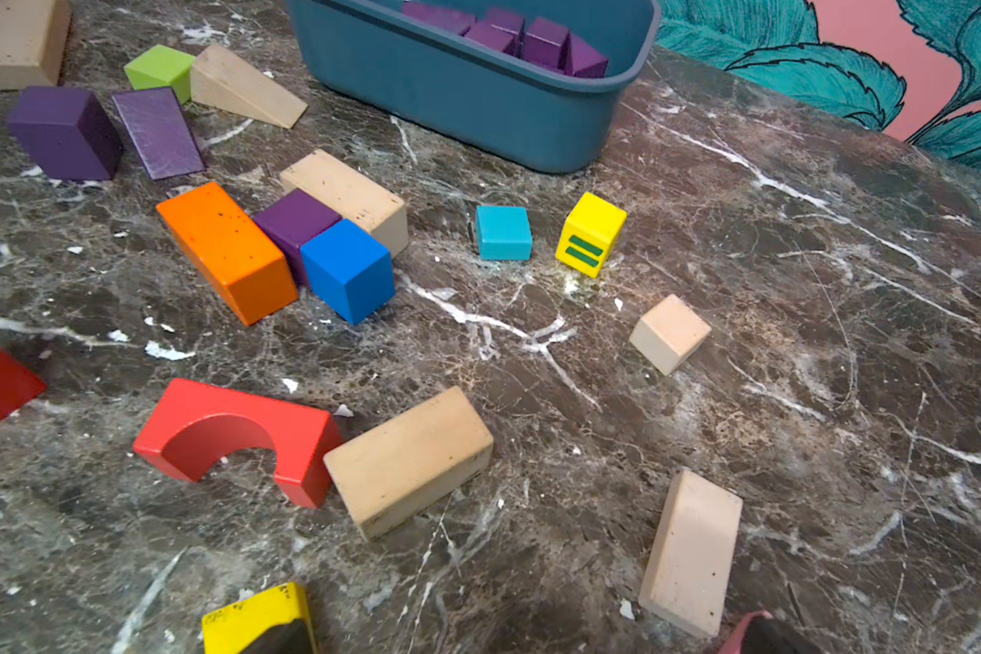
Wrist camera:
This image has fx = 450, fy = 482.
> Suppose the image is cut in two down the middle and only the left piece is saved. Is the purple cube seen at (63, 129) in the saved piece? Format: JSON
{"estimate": "yes"}
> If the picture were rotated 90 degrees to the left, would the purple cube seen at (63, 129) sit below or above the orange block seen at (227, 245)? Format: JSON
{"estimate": "below"}
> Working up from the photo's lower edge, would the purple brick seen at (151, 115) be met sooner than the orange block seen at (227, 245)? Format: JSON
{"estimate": "no"}
